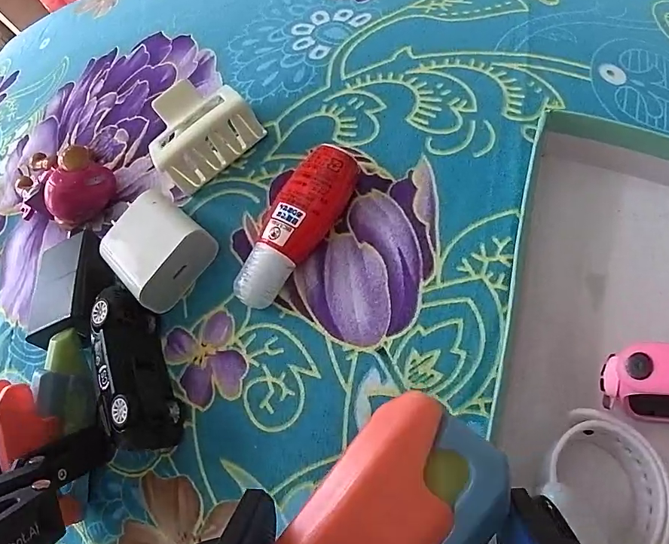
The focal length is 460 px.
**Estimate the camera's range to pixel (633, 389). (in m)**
0.110 m

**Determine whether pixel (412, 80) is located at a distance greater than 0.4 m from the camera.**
no

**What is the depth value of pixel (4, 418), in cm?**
14.7 cm

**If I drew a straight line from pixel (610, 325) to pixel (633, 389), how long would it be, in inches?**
2.0 in

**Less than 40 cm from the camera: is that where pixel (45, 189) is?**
yes

